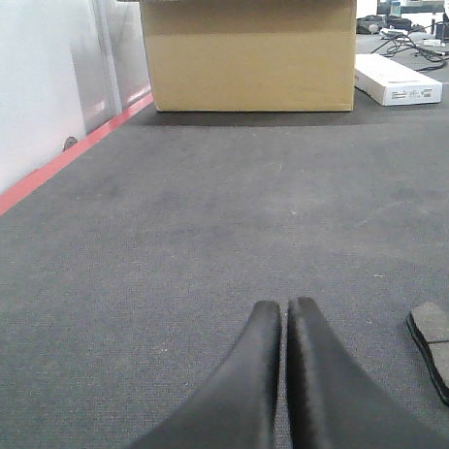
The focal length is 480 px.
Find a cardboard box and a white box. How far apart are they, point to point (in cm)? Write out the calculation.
Cardboard box: at (228, 55), depth: about 103.6 cm
White box: at (394, 84), depth: about 111.7 cm
Gap in the image plane: about 37.8 cm
Depth gap = 111.7 - 103.6 = 8.1 cm
Total distance = sqrt(gap in the image plane^2 + depth gap^2) = sqrt(37.8^2 + 8.1^2) = 38.7 cm
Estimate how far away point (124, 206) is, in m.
0.621
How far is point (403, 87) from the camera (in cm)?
110.9
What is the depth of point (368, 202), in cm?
61.3
